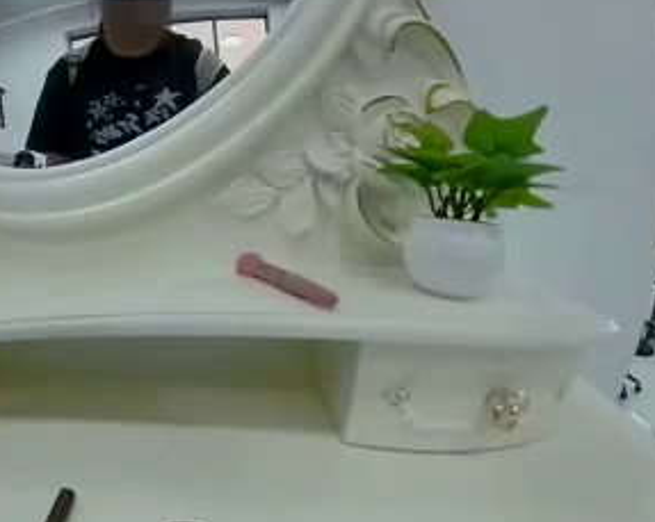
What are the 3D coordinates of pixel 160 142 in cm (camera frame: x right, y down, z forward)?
(-11.1, -9.2, 23.6)

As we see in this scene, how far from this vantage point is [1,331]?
13.2cm

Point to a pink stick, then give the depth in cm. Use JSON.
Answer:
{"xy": [284, 283], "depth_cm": 20.1}

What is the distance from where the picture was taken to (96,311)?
15.7 cm

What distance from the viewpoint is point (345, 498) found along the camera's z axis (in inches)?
6.20

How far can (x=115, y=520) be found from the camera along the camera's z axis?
0.357ft

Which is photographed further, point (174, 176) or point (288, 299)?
point (174, 176)

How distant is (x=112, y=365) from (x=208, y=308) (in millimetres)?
158

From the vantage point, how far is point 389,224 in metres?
0.292

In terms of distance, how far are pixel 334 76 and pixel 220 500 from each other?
0.291m

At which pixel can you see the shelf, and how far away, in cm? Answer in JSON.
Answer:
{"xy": [147, 331], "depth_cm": 15.3}

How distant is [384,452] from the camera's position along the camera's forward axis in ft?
0.656

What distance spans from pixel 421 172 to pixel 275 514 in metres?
0.207

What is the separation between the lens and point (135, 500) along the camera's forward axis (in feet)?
0.412

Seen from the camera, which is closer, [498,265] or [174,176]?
[498,265]

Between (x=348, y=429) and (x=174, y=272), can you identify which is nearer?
(x=348, y=429)

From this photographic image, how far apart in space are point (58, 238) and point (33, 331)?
12.4 cm

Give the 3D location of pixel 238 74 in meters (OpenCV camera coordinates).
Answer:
(-0.054, -0.137, 0.247)

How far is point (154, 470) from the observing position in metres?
0.150
